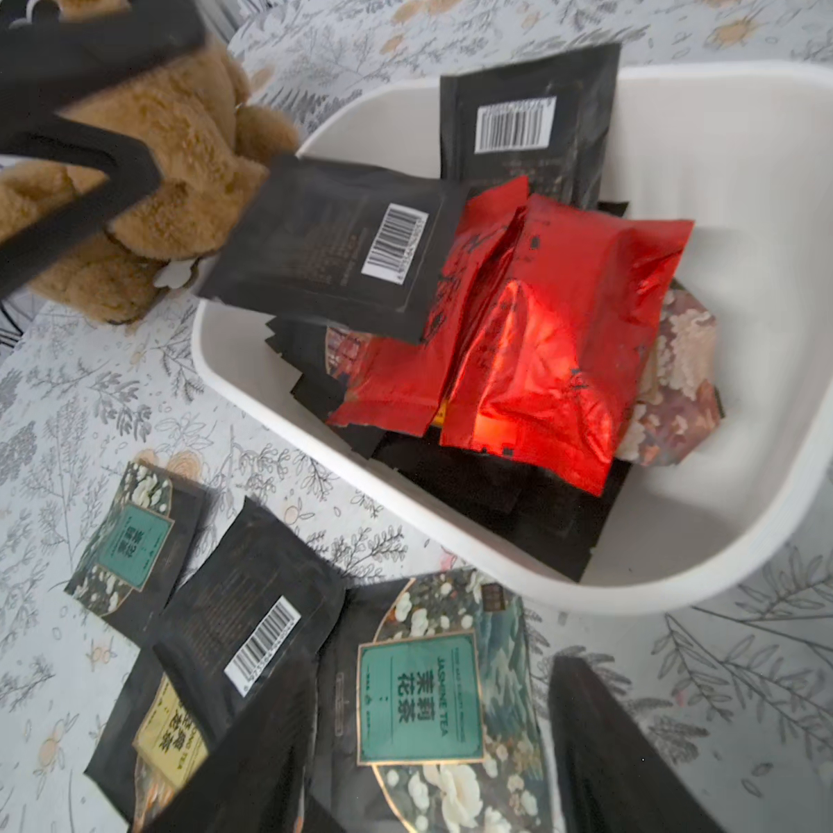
Q: To set a sponge in the same half of the image as the part of the barcoded black bag at (239,584), should the robot put it in the right or left half?
A: left
Q: If the yellow-labelled bag at (169,728) swapped spots with whatever lies at the centre of the frame, would the yellow-labelled bag at (169,728) head left or right?
A: right
Q: In normalised coordinates running from -1 at the left edge to +1 at the right edge, is the barcoded black bag at (239,584)'s horizontal coordinate negative or positive?
A: negative
